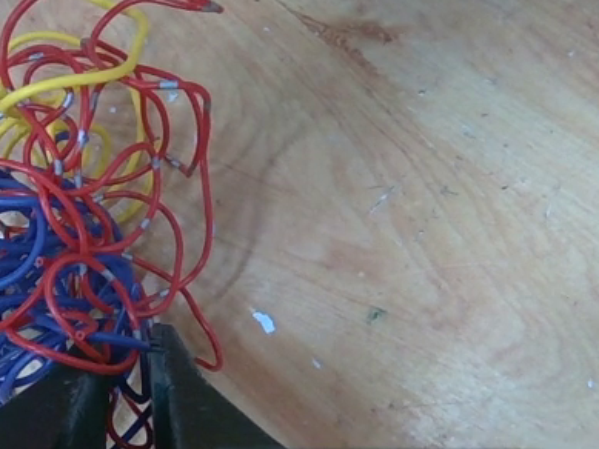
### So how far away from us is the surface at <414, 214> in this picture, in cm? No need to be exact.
Estimated at 16 centimeters.

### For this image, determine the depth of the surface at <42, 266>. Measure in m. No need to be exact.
Roughly 0.12 meters from the viewpoint.

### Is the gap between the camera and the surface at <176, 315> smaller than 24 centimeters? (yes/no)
Yes.

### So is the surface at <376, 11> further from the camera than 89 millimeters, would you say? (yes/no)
Yes.

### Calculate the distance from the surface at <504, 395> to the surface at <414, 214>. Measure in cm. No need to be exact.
They're about 4 centimeters apart.

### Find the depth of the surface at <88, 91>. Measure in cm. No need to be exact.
About 13 centimeters.

